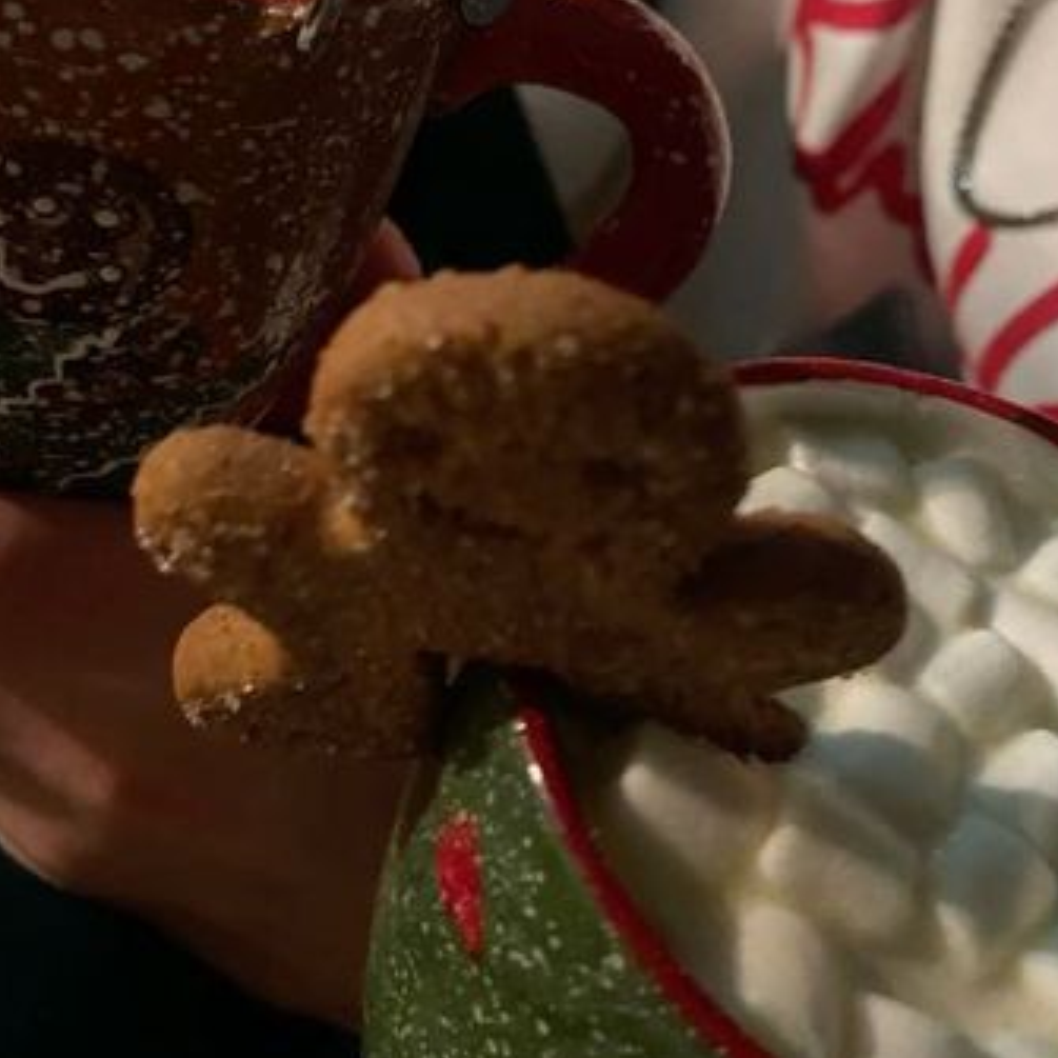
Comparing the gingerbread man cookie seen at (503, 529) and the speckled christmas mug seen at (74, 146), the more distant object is the speckled christmas mug.
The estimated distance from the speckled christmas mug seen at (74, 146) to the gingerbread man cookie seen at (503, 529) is 8.3 centimetres.
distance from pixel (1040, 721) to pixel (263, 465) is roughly 9.0 centimetres
